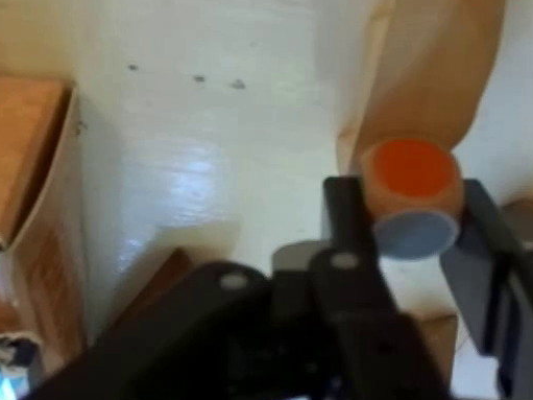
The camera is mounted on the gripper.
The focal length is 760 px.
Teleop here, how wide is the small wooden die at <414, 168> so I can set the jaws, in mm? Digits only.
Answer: 19
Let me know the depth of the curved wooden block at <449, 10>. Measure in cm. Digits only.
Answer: 13.9
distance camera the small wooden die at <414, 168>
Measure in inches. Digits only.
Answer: 6.0
